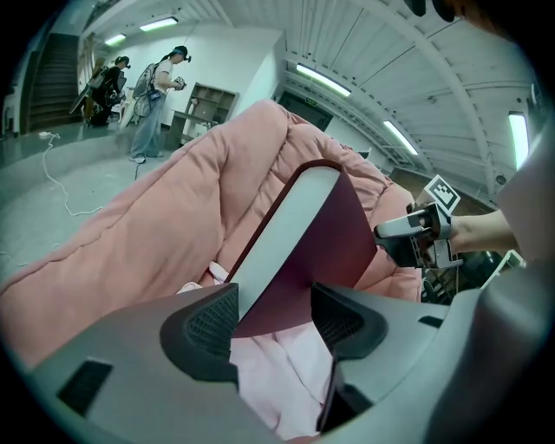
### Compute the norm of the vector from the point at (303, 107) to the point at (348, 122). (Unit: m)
1.706

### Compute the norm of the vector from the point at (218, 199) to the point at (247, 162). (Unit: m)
0.111

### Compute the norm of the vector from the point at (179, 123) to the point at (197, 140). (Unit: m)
2.734

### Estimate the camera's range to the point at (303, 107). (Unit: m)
3.912

